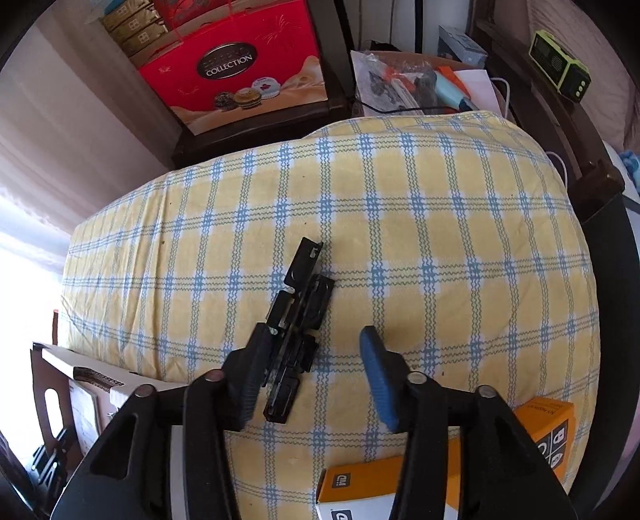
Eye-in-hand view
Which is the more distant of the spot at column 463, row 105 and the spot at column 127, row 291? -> The spot at column 463, row 105
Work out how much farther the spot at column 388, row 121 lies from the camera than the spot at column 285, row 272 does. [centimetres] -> 4.5 cm
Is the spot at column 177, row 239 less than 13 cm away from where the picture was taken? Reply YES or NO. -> NO
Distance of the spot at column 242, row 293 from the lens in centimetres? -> 14.9 cm
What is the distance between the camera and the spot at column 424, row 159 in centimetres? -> 14.7 cm
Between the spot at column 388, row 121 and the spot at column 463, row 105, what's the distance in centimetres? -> 29.9 cm
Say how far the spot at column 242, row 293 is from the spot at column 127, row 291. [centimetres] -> 12.1 cm
